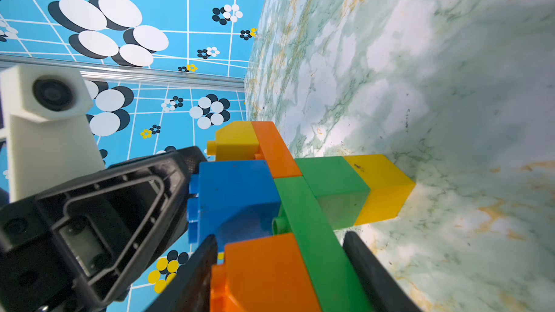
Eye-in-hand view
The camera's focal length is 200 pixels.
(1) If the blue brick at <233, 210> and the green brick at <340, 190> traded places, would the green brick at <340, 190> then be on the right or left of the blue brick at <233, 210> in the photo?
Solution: Left
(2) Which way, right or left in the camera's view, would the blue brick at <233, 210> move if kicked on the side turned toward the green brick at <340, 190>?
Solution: Left
